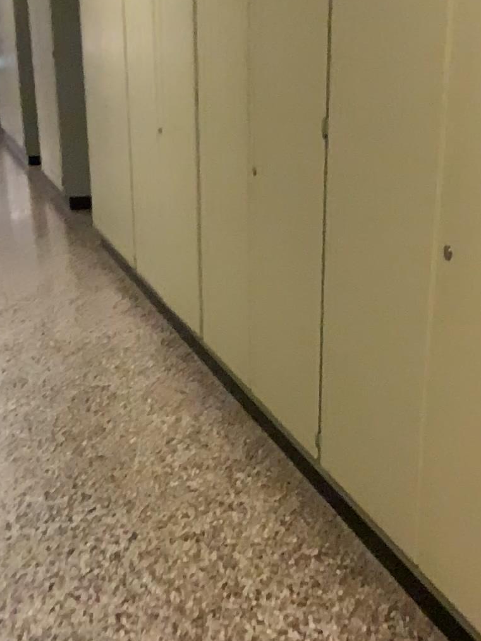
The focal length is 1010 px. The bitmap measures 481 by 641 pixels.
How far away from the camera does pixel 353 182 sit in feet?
8.54

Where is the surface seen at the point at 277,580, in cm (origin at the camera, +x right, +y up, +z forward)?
(10, -70, 269)

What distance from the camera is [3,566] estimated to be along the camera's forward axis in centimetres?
277

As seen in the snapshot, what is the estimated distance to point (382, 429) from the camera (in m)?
2.57

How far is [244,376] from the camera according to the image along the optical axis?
12.0 ft

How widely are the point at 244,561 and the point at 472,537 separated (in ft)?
2.65

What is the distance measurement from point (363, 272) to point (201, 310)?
4.97ft

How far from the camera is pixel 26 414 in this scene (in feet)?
12.5

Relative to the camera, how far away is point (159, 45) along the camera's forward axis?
4.29 metres

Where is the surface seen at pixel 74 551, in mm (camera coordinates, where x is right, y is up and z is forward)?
(-477, -665, 2843)

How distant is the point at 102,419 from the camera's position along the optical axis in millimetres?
3755

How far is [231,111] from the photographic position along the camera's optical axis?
139 inches

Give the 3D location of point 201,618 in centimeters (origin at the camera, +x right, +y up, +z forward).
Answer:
(-10, -76, 252)

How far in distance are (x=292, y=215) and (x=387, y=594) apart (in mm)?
1123

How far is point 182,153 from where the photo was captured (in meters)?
4.09
